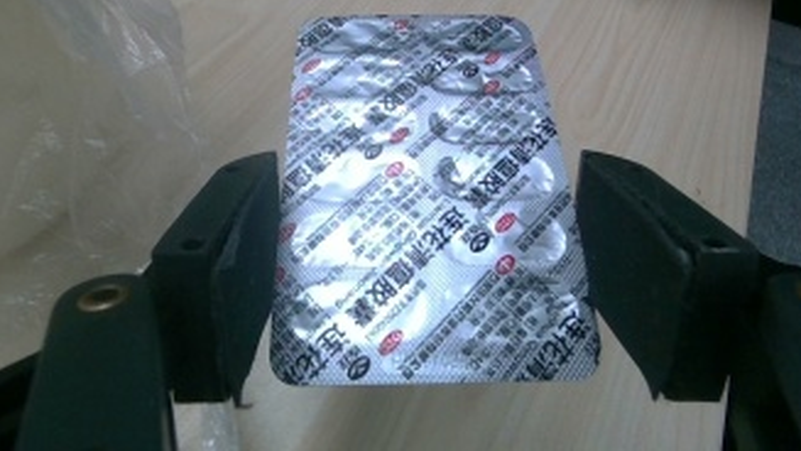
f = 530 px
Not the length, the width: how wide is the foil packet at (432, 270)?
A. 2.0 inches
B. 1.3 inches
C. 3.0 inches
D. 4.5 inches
A
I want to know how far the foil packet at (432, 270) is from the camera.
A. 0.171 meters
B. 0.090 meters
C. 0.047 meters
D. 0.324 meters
B
